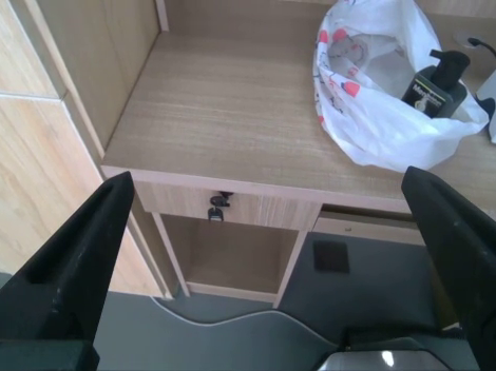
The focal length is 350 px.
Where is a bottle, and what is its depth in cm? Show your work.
Location: (435, 85)
Edge pixels: (421, 70), (465, 96)
Size in pixels = √((465 − 421)² + (96 − 70)²) = 51 px
True size ≈ 6.3 cm
Distance from the camera = focal length × true size / size in pixels = 350 × 6.3 / 51 = 43.2 cm
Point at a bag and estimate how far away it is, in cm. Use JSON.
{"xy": [373, 95], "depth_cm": 44.4}
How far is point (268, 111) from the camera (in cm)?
53.9
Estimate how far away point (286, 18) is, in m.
0.682
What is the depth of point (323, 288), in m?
1.106
